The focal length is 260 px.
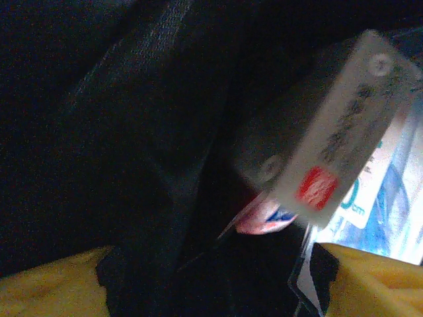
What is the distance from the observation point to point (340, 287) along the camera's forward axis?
7.4 cm

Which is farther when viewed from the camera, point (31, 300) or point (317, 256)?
point (317, 256)

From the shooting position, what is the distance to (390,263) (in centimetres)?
7.3

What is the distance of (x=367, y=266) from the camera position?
0.234 feet

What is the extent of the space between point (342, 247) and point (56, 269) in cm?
8.8

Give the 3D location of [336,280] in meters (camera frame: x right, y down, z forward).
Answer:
(0.037, 0.036, 0.076)

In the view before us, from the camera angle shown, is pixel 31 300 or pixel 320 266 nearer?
pixel 31 300

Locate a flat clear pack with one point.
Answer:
(330,151)

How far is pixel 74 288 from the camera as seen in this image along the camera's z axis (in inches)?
2.53

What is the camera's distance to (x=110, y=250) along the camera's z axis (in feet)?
0.28

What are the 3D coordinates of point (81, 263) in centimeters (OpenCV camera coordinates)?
(-3.9, 3.1, 7.6)

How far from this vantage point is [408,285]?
0.221 feet

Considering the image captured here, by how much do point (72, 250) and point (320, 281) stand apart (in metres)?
0.09

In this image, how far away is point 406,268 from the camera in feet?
0.23

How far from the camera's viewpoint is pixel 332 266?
0.08 metres
